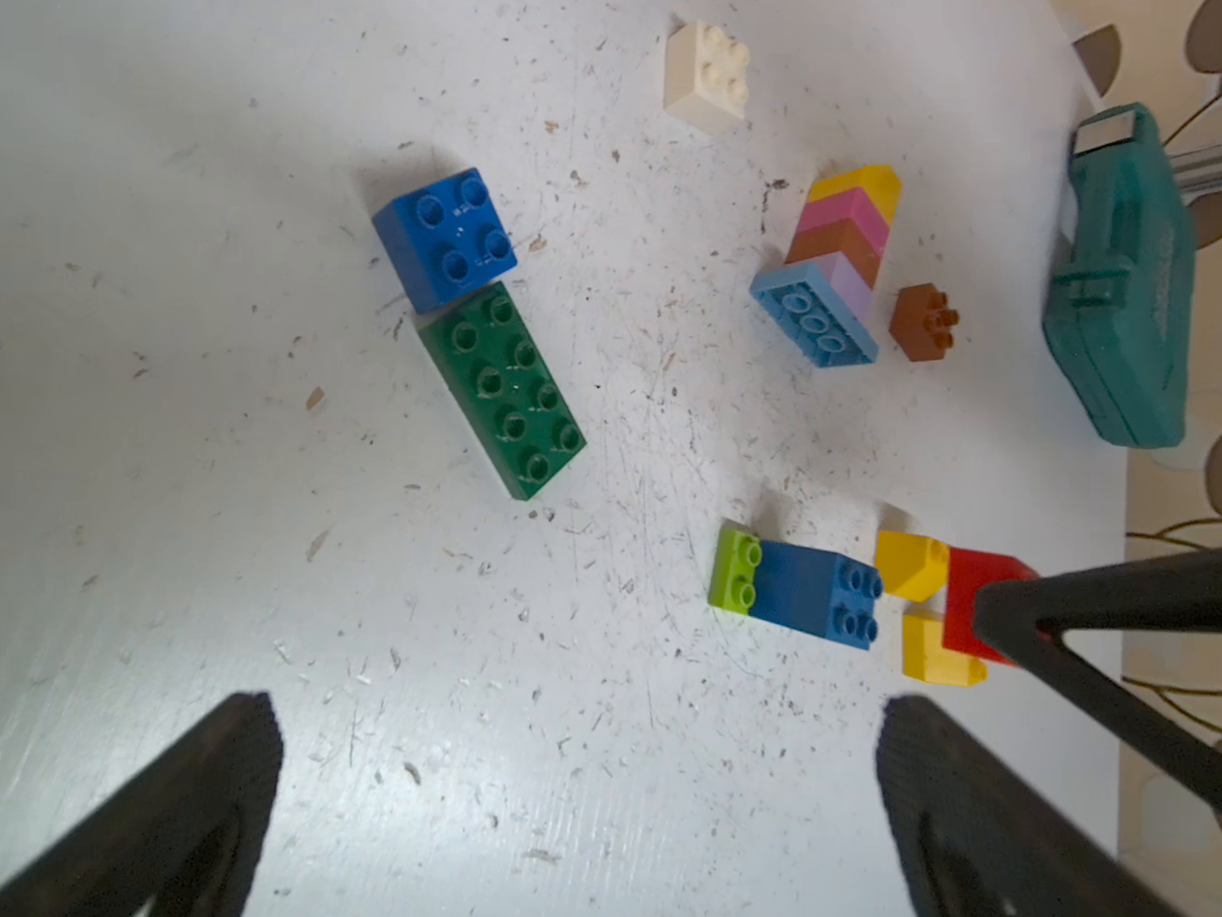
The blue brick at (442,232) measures 35 millimeters across.
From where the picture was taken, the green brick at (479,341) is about 198 millimeters away.
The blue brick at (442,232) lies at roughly 187 millimeters from the camera.
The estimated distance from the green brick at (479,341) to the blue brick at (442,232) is 34 millimeters.
